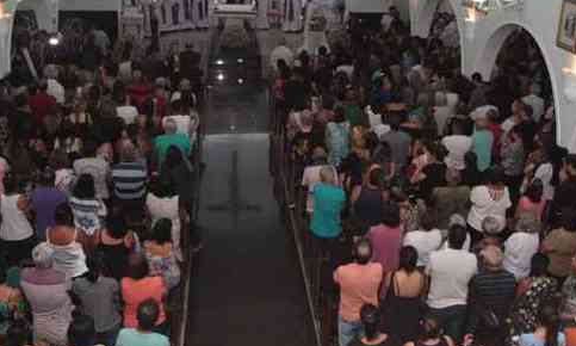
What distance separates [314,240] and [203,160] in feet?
15.2

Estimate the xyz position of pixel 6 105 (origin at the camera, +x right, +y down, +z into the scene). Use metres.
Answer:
(-3.87, -0.93, 11.05)

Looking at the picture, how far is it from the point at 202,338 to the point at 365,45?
9.36 m

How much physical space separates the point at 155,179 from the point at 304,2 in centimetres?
1666

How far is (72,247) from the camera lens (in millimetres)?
6281

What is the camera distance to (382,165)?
7897 mm

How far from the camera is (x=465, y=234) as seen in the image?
6.07m

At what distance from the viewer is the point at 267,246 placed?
31.2 ft

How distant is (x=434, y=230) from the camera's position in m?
6.53

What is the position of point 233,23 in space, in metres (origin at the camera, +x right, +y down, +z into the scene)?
(-1.40, -3.81, 20.42)

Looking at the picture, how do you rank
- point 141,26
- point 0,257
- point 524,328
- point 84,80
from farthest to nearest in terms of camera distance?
point 141,26 > point 84,80 > point 0,257 > point 524,328

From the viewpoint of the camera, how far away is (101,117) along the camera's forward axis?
9.33 m

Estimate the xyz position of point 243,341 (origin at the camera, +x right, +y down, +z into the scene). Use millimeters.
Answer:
(-409, 1557, 7543)

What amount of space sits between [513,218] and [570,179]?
0.68 m

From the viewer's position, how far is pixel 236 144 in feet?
43.6

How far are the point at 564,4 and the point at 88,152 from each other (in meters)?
5.80

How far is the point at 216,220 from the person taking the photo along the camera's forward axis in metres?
10.2

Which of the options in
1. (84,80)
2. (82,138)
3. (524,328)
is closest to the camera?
(524,328)

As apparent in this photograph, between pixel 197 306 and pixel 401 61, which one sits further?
pixel 401 61

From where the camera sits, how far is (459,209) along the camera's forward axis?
7.54 metres

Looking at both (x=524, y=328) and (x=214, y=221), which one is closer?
(x=524, y=328)

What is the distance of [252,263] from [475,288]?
3.63 meters

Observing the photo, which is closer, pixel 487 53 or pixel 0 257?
pixel 0 257
